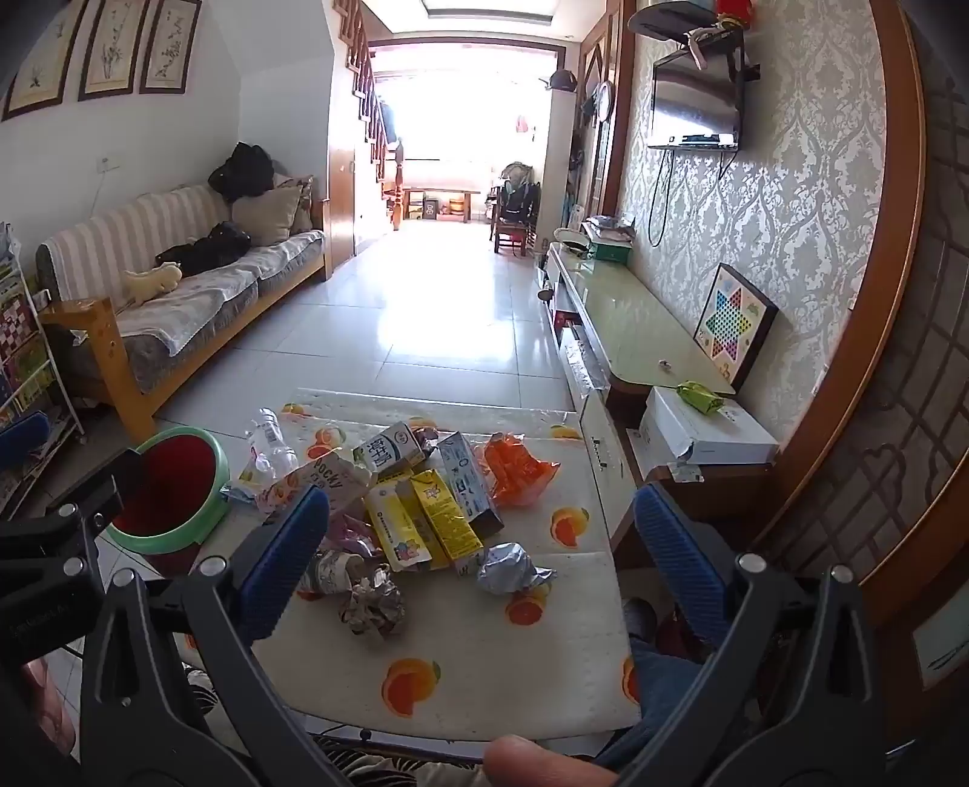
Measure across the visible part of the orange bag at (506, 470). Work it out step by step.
Actual size ≈ 9.3 cm
Edges: (485, 457), (541, 492)
Apparent size = √((541 − 485)² + (492 − 457)²) = 66 px
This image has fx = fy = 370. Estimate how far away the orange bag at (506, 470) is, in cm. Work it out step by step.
Distance from the camera = focal length × actual size ÷ apparent size = 370 × 9.3 ÷ 66 = 52.1 cm
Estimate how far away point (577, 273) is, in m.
1.642
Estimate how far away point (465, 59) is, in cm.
299.9
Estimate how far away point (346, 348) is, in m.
1.691
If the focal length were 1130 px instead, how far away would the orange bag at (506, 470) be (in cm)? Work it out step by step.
Distance from the camera = focal length × actual size ÷ apparent size = 1130 × 9.3 ÷ 66 = 159.2 cm
